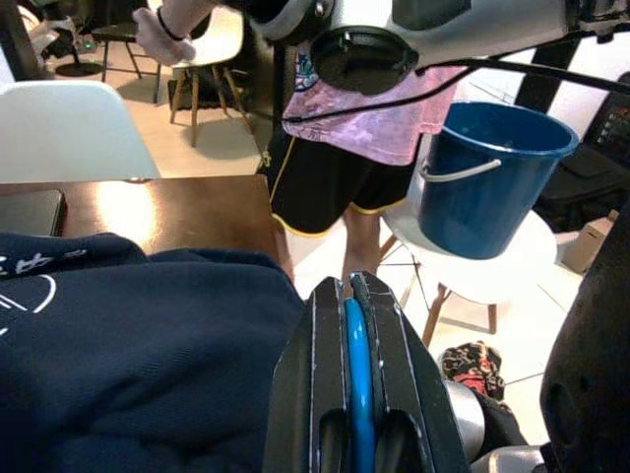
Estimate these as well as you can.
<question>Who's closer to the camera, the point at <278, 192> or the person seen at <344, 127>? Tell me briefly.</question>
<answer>That would be the person seen at <344, 127>.</answer>
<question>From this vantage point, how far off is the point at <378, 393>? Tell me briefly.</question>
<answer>6.9 centimetres or so.</answer>
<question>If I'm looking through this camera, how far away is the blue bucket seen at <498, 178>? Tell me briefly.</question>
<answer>78.9 centimetres, roughly.</answer>
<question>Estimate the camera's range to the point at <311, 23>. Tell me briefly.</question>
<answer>The depth is 29.2 centimetres.</answer>
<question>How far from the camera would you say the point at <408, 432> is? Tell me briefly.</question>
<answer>It's about 6.4 centimetres away.</answer>
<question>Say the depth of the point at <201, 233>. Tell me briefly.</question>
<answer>Estimated at 46.3 centimetres.</answer>
